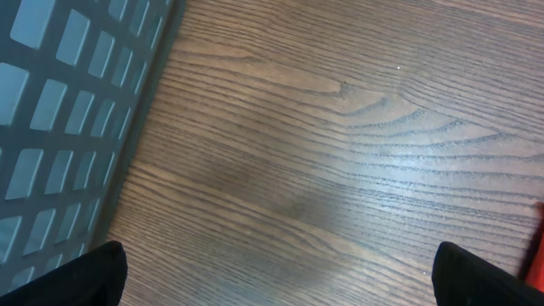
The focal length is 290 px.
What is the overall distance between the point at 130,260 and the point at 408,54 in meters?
0.302

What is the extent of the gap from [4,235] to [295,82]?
0.699ft

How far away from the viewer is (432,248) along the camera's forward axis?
0.231 meters

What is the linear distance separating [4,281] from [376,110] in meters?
0.265

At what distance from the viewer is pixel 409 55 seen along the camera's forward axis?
0.242 meters

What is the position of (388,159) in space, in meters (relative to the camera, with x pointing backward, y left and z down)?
(-0.239, -0.096, 0.005)

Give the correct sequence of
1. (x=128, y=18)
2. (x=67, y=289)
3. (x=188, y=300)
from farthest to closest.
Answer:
(x=188, y=300)
(x=128, y=18)
(x=67, y=289)

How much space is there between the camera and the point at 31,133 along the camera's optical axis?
0.458ft

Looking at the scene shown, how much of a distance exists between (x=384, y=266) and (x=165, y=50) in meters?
0.262

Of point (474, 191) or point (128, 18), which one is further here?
point (474, 191)

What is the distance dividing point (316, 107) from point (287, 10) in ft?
0.297

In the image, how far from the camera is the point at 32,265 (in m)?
0.168

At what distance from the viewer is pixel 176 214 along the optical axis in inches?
10.16

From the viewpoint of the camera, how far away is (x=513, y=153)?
0.749 ft

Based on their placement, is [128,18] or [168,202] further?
[168,202]

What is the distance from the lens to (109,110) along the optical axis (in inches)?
7.67

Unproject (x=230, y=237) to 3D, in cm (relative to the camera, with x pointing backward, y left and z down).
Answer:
(-25.1, 3.6, 7.3)

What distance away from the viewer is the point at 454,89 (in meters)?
0.236

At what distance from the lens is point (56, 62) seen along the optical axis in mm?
138

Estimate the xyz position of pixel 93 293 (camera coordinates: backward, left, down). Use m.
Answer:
(-0.079, 0.049, 0.038)

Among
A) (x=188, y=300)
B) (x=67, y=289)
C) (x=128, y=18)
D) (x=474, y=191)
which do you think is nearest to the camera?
(x=67, y=289)

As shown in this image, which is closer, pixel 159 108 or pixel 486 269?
pixel 486 269

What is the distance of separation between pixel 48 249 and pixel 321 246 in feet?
0.625
